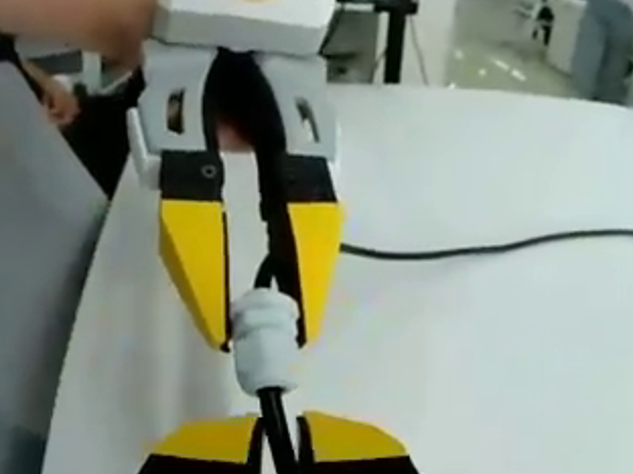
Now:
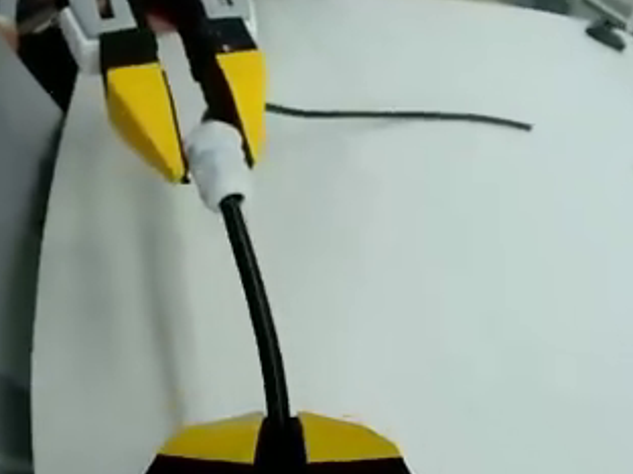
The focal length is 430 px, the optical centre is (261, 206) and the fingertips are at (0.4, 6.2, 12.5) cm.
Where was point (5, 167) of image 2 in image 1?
[45, 241]
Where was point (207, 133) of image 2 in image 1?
[260, 301]
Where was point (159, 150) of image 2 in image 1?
[202, 313]
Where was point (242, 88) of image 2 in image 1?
[311, 249]
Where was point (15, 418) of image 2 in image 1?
[26, 468]
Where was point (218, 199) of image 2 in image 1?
[257, 386]
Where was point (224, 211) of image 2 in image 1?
[261, 397]
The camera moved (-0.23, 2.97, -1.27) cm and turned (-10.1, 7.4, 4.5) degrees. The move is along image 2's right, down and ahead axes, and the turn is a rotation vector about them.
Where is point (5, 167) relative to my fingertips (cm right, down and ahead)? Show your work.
Same point in image 1: (45, 241)
Lens distortion: too large to triangulate
Estimated depth ≈ 28.2 cm
Right of the camera ≈ -19.3 cm
Down from the camera ≈ -3.0 cm
Offset = (right, down, depth) - fingertips = (-19.3, -3.0, 28.2) - (0.4, 6.2, 12.5) = (-19.7, -9.2, 15.7) cm
Would closing now pinch that exact spot? no
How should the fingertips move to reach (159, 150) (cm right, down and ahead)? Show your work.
Same point in image 1: (202, 313)
Lens distortion: small
With the camera's turn undone = (202, 313) rotated by (10.1, -7.4, -4.5) degrees = (152, 243)
Parallax in y = 243 - 150 = 93 px
Pixels from centre = 243 - 206 = 37 px
Depth = (focal length * move down - pixels from centre * move ahead) / parallax = (430 * 2.97 - 37 * (-1.27)) / 93 = (1277.1 - (-46.99)) / 93 = 1324.09 / 93 = 14.2 cm
Right of the camera = (x - centre x) * depth / focal length = (159 - 261) * 14.2 / 430 = -3.4 cm
Down from the camera = (y - centre y) * depth / focal length = (150 - 206) * 14.2 / 430 = -1.8 cm
Offset = (right, down, depth) - fingertips = (-3.4, -1.8, 14.2) - (0.4, 6.2, 12.5) = (-3.8, -8.0, 1.7) cm
Would closing now pinch that exact spot? no
